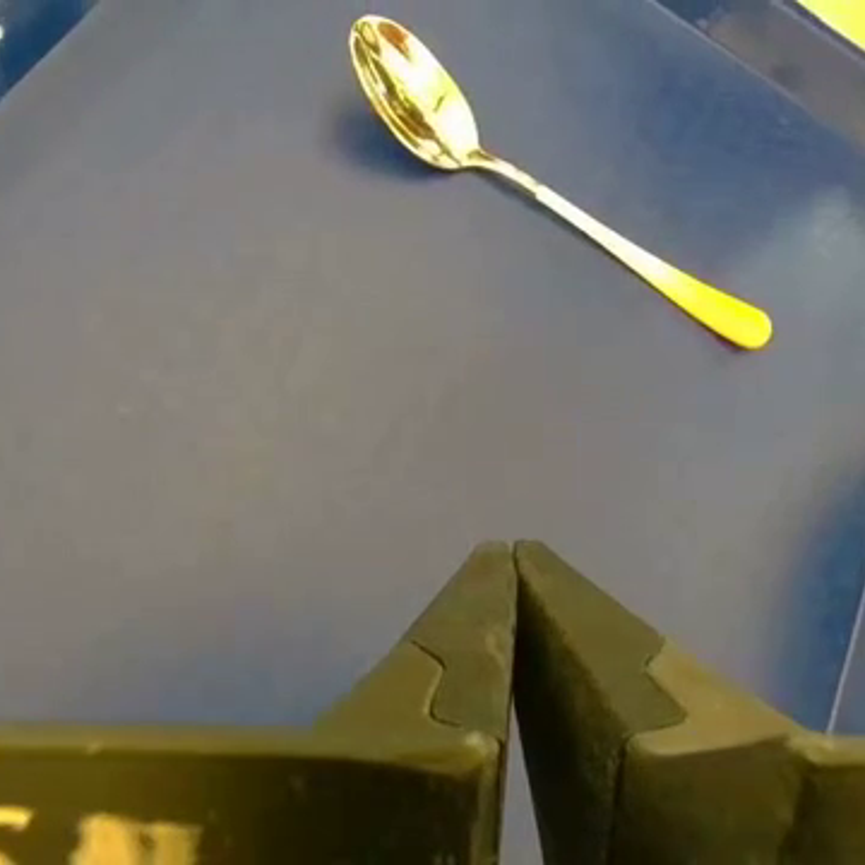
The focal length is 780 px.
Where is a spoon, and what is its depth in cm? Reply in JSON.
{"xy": [414, 94], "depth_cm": 24.0}
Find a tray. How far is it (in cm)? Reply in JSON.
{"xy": [205, 361], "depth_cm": 21.5}
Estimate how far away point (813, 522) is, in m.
0.256
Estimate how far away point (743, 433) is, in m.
0.259
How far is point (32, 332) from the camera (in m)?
0.204
